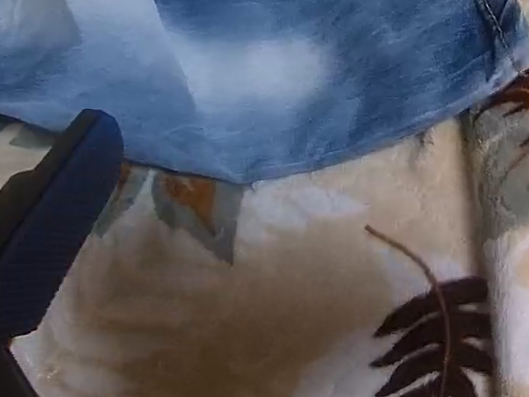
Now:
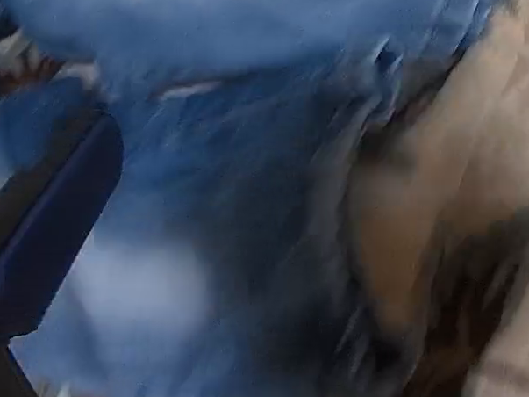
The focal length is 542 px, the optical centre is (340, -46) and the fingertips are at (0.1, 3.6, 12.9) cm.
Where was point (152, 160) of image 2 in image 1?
out of view
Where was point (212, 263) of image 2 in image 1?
[332, 41]
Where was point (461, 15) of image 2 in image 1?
out of view
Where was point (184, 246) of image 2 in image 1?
[298, 35]
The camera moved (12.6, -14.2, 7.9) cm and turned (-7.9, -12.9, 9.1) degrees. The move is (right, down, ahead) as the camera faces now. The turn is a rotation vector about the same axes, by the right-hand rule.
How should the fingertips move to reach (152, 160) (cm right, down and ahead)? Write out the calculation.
Match in image 1: out of view, so can't triangulate
Depth ≈ 26.5 cm
Right of the camera ≈ -10.2 cm
Down from the camera ≈ 11.1 cm
Offset = (right, down, depth) - fingertips = (-10.2, 11.1, 26.5) - (0.1, 3.6, 12.9) = (-10.3, 7.5, 13.6) cm
Between the fingers? no
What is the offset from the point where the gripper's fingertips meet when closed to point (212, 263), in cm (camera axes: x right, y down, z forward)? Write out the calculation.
Match in image 1: (332, 41)
Lens distortion: too large to triangulate
Depth ≈ 21.2 cm
Right of the camera ≈ -5.8 cm
Down from the camera ≈ 14.0 cm
Offset = (right, down, depth) - fingertips = (-5.8, 14.0, 21.2) - (0.1, 3.6, 12.9) = (-5.9, 10.4, 8.3) cm
Between the fingers? no
